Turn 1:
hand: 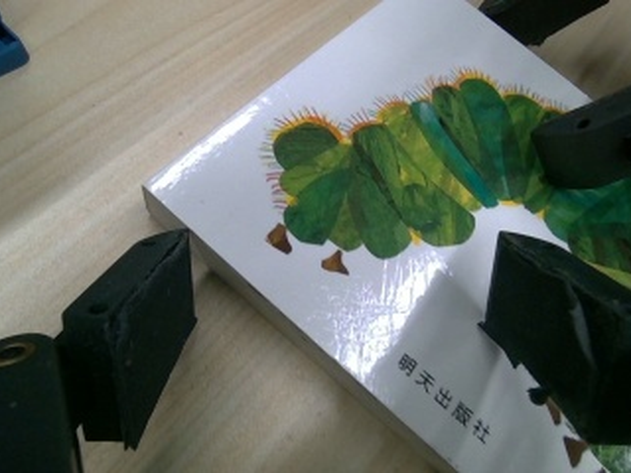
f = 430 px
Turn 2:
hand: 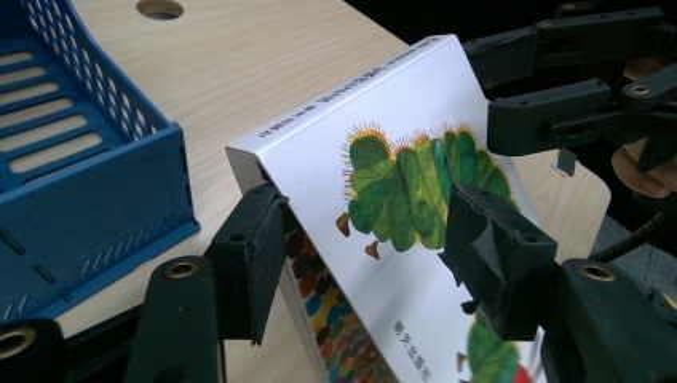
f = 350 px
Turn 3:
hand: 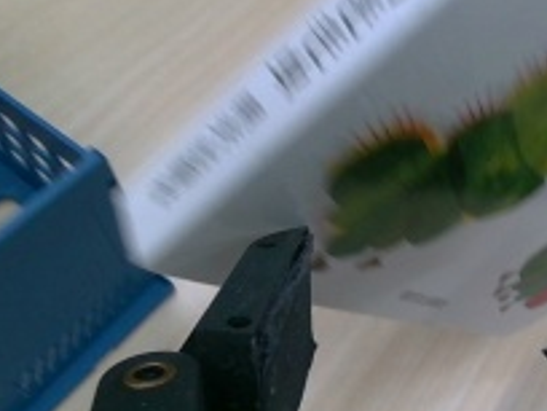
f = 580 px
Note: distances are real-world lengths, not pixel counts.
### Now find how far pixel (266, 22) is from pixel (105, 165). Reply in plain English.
Close to 8.2 inches.

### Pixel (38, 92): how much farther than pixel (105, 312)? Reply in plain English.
Depth difference is 3.7 inches.

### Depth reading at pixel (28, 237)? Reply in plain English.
Pixel (28, 237) sits about 7.9 inches away.

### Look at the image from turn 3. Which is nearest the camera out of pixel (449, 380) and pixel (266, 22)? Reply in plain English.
Pixel (449, 380) is the nearer one.

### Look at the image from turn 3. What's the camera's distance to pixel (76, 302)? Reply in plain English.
Roughly 9.5 inches from the viewpoint.

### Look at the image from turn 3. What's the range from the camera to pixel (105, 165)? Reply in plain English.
8.4 inches from the camera.

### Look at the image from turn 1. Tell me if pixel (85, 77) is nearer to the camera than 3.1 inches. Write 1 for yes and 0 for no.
0

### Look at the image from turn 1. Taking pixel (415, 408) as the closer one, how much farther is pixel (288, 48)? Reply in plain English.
About 2.3 inches.

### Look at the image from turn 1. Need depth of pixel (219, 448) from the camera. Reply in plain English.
About 3.6 inches from the camera.

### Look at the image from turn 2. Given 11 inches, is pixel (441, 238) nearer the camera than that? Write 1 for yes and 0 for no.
1

